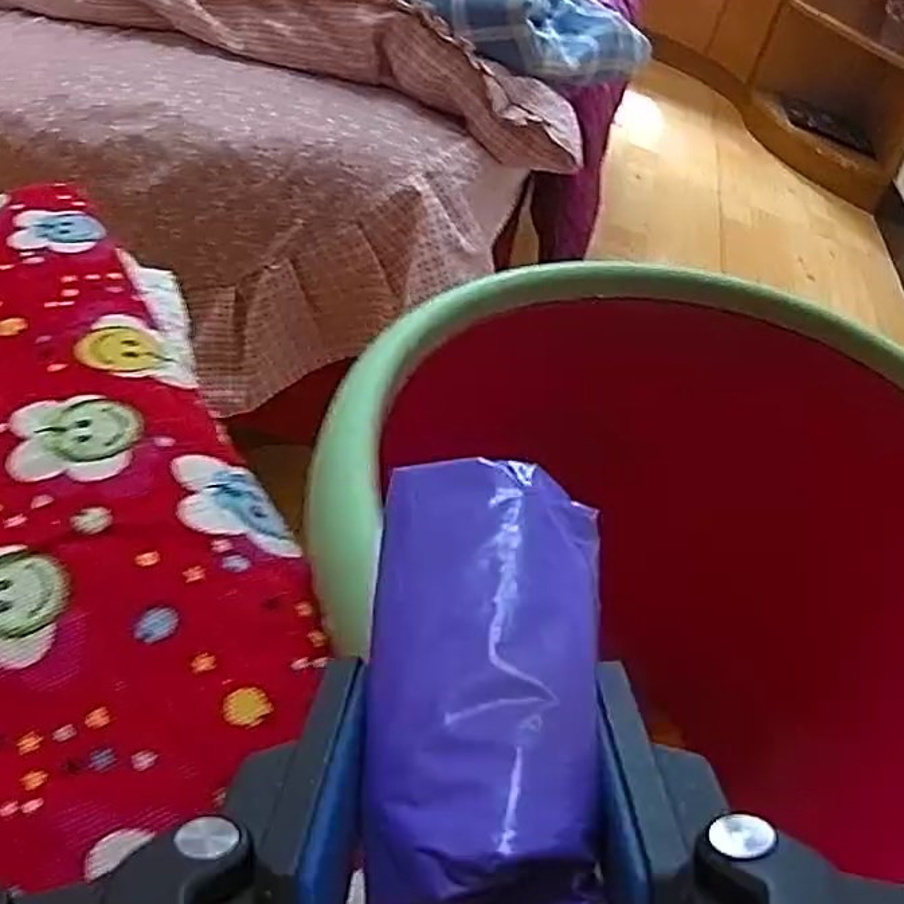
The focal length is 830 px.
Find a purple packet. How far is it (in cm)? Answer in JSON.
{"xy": [484, 641], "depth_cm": 10.3}
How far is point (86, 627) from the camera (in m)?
0.17
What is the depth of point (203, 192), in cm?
60.2
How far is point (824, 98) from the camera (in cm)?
220.5
